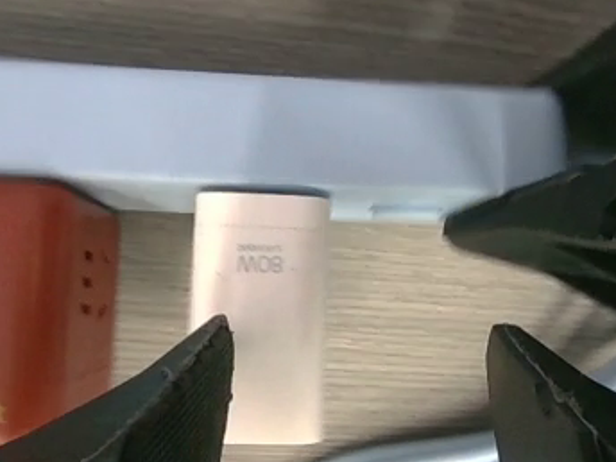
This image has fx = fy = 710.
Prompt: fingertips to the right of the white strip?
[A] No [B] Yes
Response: B

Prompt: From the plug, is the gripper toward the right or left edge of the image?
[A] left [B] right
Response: B

